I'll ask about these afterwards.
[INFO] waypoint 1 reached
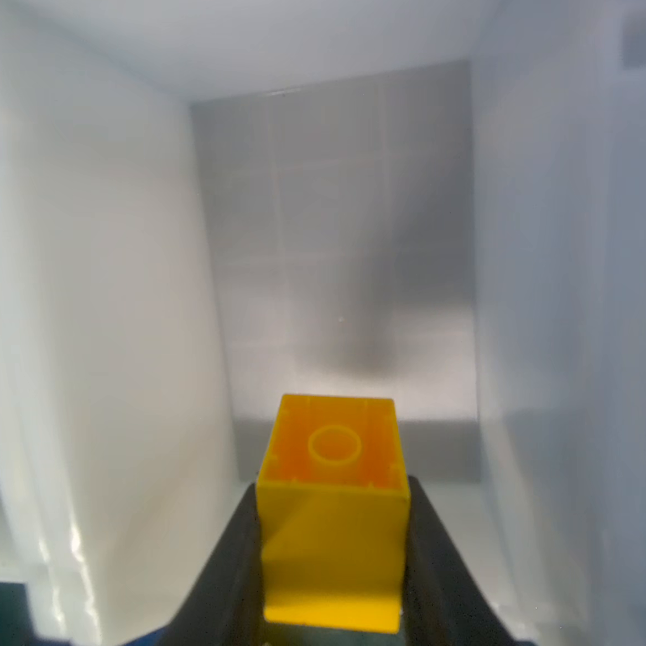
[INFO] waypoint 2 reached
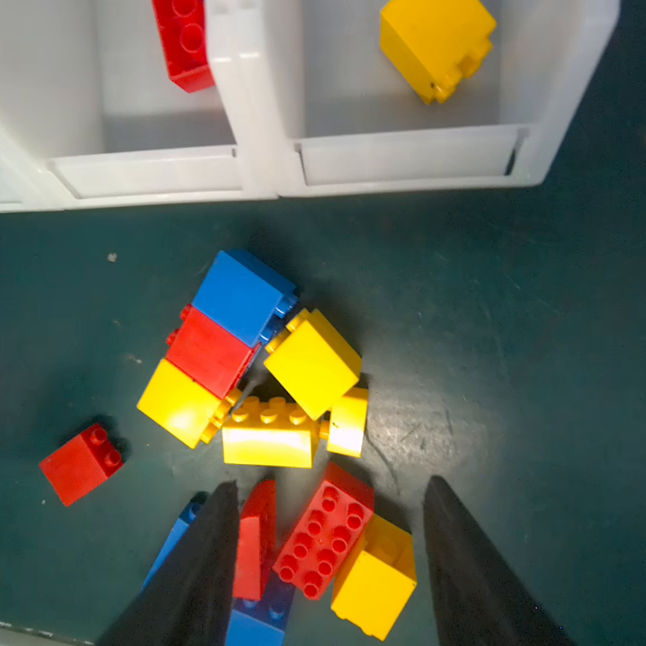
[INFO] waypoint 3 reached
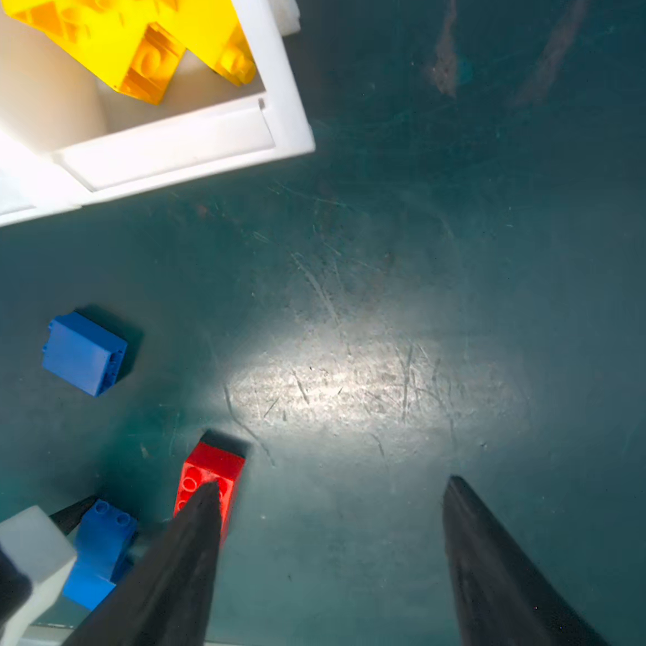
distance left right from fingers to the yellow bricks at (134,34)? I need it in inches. left: 3 inches
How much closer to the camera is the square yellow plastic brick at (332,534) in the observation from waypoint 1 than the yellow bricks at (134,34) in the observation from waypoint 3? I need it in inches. 3 inches
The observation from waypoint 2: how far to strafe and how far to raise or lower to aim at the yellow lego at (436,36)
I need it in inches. right: 2 inches / up: 4 inches
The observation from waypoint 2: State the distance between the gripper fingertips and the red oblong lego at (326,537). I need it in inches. 6 inches
